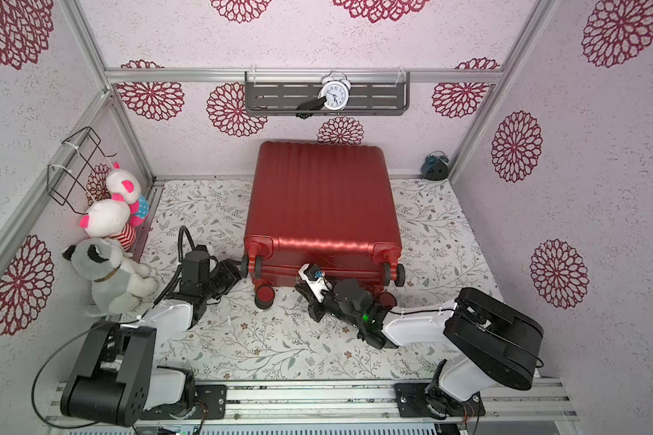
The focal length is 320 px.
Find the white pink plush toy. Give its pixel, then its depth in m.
(124, 186), 0.935 m
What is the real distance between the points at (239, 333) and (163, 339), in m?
0.35
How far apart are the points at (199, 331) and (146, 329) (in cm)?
42.9
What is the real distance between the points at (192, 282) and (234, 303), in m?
0.24
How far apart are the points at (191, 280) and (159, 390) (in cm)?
22.2
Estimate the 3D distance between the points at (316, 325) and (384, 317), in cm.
26.4
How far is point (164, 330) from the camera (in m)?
0.55
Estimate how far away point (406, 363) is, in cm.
81.3
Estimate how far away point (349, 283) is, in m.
0.69
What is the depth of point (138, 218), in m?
1.05
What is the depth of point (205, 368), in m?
0.81
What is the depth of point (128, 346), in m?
0.48
